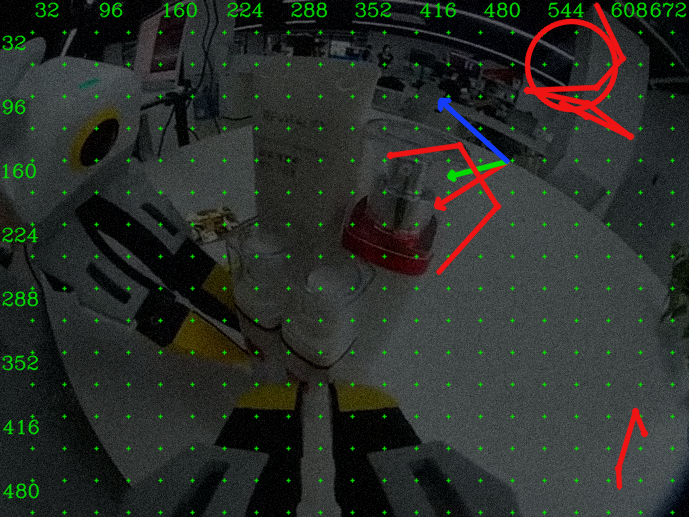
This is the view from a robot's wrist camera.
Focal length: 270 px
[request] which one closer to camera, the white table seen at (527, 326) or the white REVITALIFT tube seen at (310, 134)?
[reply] the white REVITALIFT tube
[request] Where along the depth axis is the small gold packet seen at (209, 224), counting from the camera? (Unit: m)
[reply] 0.290 m
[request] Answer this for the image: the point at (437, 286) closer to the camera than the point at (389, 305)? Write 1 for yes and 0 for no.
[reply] 0
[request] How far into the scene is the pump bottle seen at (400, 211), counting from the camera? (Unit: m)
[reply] 0.096 m
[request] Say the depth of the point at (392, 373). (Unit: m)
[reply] 0.192 m
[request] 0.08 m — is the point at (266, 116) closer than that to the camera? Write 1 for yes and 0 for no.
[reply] 0
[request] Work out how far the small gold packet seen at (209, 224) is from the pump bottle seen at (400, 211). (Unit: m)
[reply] 0.265 m
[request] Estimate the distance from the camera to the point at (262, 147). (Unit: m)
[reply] 0.110 m
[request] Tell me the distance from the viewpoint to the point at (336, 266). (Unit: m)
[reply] 0.096 m
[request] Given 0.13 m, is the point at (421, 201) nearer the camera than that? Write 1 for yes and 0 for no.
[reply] 1
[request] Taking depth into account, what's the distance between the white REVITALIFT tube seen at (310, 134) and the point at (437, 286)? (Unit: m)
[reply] 0.221 m
